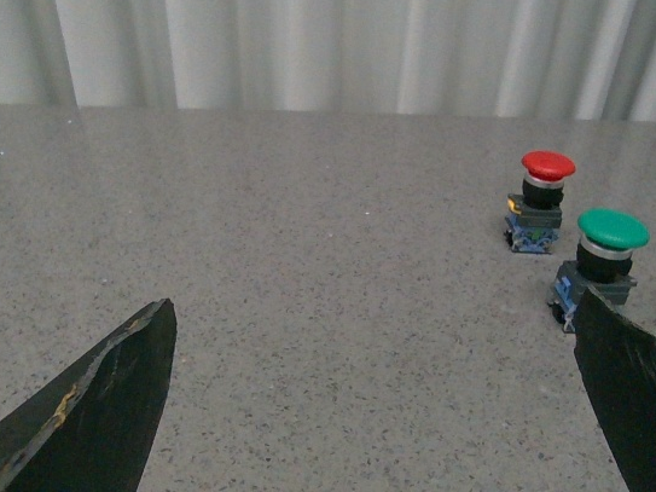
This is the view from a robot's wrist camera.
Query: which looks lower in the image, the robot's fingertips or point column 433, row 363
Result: point column 433, row 363
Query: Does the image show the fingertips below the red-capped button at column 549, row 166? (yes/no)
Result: yes
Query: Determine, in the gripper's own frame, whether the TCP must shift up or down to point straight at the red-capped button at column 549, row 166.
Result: down
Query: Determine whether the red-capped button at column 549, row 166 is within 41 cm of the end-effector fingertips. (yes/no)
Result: yes
